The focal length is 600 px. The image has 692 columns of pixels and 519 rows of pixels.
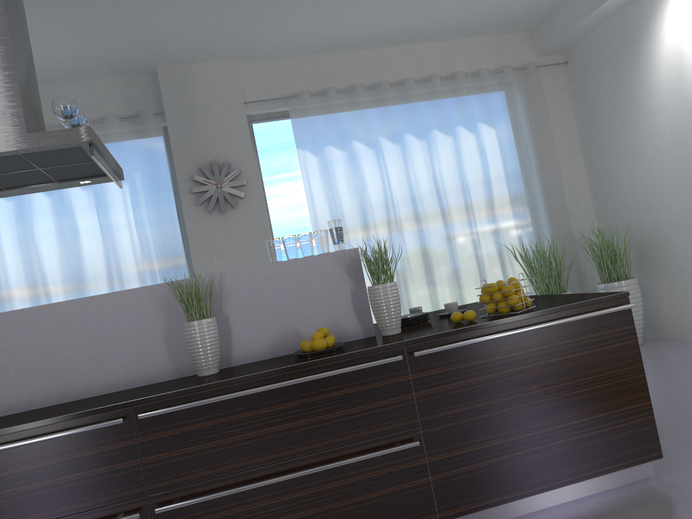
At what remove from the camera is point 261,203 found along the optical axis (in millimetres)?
5784

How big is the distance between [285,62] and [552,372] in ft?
14.9

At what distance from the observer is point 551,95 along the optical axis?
667cm

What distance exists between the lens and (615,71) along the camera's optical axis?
5.93 m

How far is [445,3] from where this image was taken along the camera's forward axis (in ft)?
18.2

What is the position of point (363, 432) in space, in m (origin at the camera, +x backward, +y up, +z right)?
(-2.44, -0.71, 0.07)

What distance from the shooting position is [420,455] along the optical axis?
2.48 metres

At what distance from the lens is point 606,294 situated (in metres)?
2.79

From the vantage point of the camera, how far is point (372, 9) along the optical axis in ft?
17.6

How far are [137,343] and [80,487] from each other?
699 mm

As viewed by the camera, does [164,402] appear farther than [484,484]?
No

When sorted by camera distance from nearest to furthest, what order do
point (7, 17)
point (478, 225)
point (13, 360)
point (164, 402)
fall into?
point (164, 402) → point (13, 360) → point (7, 17) → point (478, 225)

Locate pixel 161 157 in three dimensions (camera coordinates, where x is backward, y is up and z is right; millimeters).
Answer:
(-5689, 965, -1754)

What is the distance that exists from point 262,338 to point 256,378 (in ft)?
1.62

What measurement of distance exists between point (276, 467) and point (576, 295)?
1702 mm

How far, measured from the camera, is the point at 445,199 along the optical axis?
6.27 meters

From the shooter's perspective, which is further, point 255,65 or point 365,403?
point 255,65

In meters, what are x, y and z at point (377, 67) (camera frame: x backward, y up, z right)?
(-6.29, 2.01, 0.33)

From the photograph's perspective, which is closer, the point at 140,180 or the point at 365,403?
the point at 365,403

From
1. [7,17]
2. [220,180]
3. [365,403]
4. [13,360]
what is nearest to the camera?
[365,403]

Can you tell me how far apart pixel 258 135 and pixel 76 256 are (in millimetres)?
2101

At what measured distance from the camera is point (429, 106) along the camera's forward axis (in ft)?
20.7

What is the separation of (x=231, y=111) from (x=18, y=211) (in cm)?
213
